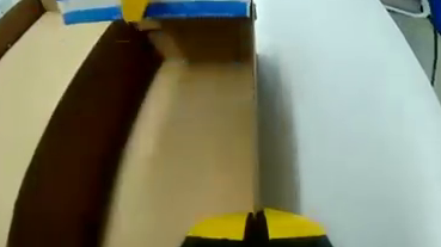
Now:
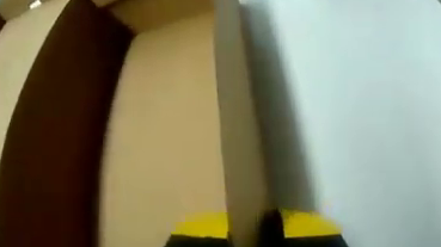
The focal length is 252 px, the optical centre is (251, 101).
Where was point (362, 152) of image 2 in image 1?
[336, 184]
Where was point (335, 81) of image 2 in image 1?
[323, 126]
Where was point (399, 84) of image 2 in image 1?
[376, 135]
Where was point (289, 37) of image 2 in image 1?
[292, 84]
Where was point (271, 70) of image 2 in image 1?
[273, 109]
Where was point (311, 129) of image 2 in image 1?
[298, 160]
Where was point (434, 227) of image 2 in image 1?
out of view
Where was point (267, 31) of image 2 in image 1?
[274, 76]
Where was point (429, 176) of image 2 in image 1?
[390, 211]
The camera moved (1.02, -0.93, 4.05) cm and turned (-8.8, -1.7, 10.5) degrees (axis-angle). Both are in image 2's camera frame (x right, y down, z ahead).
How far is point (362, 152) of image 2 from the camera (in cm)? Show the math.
In image 1: (336, 184)
Lens distortion: too large to triangulate
Estimated depth ≈ 14.9 cm
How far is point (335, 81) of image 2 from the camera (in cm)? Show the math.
In image 1: (323, 126)
Lens distortion: small
Without the rotation = (323, 126) rotated by (8.8, 1.7, -10.5) degrees = (331, 73)
Shift in y = 73 − 81 = -8 px, too small to triangulate
Estimated depth ≈ 18.2 cm
